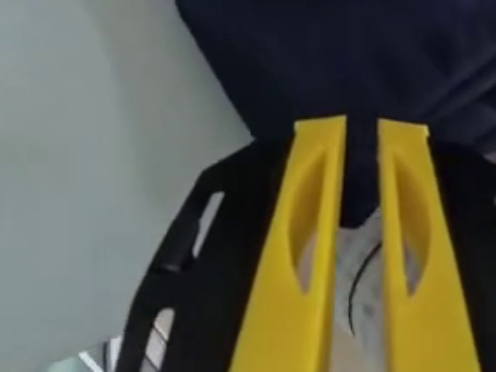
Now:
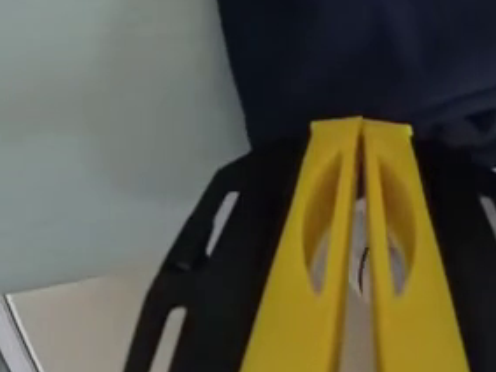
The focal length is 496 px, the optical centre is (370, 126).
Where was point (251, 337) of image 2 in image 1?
on the gripper
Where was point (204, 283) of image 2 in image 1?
on the gripper
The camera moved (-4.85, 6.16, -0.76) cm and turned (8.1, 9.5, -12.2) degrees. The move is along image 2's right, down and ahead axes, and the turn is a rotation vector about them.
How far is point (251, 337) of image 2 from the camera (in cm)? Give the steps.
In image 1: it moves with the camera, so can't triangulate
Depth ~ 7.1 cm
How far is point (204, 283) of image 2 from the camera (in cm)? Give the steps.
In image 1: it moves with the camera, so can't triangulate
Depth ~ 7.9 cm
